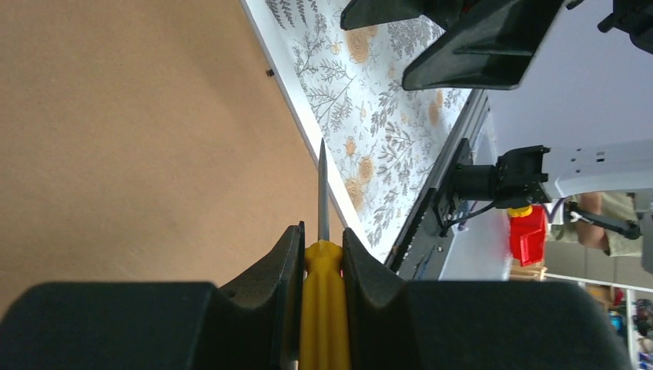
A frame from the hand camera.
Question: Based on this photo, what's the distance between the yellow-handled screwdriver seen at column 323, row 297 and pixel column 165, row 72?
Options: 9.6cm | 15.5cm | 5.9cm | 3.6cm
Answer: 15.5cm

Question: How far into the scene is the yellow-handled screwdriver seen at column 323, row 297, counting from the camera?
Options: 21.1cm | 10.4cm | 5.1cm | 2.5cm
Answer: 10.4cm

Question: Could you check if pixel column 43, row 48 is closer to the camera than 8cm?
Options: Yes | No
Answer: No

